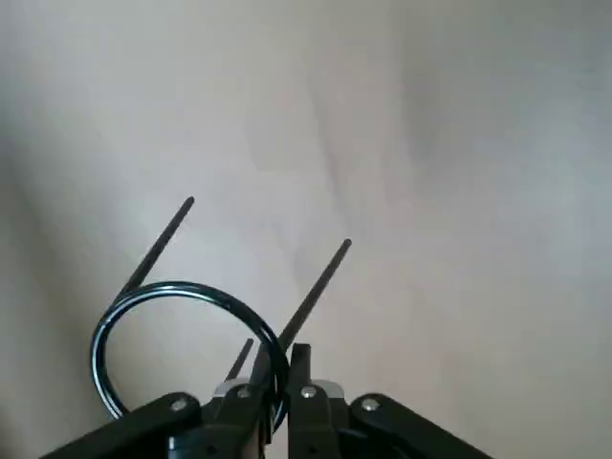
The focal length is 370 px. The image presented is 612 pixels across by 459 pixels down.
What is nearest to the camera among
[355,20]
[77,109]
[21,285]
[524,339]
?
[355,20]

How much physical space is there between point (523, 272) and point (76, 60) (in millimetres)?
421

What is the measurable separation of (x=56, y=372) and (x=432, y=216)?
413 millimetres

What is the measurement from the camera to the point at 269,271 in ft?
1.116

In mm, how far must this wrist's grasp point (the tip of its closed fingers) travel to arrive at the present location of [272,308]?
196

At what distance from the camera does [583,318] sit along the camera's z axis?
32.9 centimetres

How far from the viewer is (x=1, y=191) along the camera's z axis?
341 millimetres

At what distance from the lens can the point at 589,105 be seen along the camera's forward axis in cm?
28.4

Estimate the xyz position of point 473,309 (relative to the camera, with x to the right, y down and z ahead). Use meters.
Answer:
(0.151, 0.071, 0.335)

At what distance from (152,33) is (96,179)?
13.4 cm

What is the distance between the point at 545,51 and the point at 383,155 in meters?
0.140

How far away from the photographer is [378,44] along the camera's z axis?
0.284 m

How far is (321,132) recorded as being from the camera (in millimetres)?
305

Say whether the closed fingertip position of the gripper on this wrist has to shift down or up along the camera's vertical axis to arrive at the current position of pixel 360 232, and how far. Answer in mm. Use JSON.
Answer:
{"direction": "up", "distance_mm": 53}

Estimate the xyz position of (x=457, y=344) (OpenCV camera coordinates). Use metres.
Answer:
(0.141, 0.106, 0.345)

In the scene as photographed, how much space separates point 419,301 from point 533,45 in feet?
0.733

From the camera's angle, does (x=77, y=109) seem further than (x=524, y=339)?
No

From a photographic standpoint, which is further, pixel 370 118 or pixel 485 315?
pixel 485 315

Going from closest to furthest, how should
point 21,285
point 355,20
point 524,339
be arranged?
1. point 355,20
2. point 524,339
3. point 21,285

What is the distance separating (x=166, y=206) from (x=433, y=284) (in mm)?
249

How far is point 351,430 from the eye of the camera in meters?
0.099

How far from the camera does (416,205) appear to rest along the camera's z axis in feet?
1.031

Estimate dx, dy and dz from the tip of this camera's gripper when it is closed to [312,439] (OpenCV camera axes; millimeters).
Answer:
(10, -9, -75)

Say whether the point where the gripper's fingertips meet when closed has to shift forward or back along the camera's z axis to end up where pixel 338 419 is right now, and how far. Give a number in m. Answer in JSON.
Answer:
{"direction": "back", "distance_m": 0.058}

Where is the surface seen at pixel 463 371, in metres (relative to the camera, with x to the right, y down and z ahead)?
(0.149, 0.134, 0.352)

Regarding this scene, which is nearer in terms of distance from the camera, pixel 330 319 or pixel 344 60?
pixel 344 60

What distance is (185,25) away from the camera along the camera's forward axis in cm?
29.1
